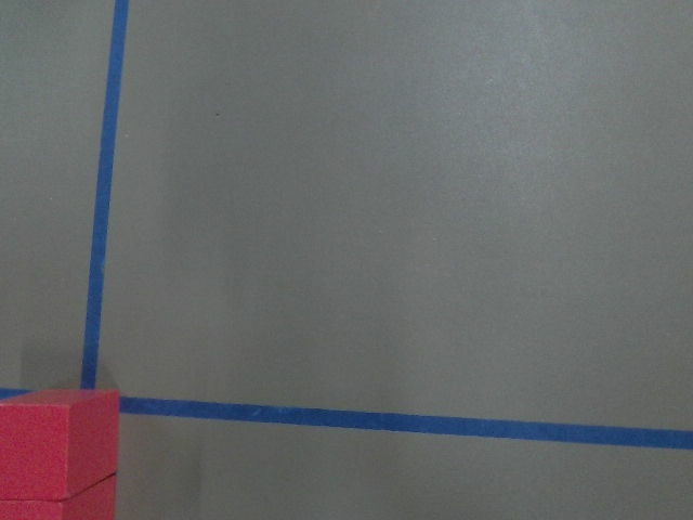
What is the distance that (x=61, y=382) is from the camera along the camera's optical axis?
0.319m

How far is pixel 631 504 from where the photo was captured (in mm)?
273

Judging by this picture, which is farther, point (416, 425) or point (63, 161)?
point (63, 161)

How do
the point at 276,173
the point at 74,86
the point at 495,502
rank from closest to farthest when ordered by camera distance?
1. the point at 495,502
2. the point at 276,173
3. the point at 74,86

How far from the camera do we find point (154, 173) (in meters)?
0.327

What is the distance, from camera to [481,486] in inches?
11.14

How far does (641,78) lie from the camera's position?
0.297m

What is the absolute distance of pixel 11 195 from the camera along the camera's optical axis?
337 millimetres

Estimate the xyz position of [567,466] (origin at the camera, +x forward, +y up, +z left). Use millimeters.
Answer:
(279, -117, -124)

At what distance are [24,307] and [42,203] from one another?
70 mm

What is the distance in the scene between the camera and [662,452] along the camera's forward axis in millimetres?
274

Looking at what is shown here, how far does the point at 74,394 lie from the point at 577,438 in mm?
292

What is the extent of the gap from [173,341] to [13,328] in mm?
111

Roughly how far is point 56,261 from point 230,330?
0.417ft

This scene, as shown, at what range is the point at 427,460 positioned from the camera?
0.945 feet

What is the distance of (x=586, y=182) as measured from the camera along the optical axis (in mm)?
295

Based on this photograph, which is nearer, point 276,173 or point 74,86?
point 276,173

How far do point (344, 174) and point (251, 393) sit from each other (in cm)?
14.6

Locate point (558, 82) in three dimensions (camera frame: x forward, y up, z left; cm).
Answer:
(30.3, 10.6, -12.8)

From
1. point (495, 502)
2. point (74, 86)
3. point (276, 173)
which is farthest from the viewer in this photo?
point (74, 86)

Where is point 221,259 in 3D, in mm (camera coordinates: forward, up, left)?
(315, -1, 79)

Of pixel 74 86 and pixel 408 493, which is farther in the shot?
pixel 74 86

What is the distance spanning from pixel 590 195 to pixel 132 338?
29.3cm
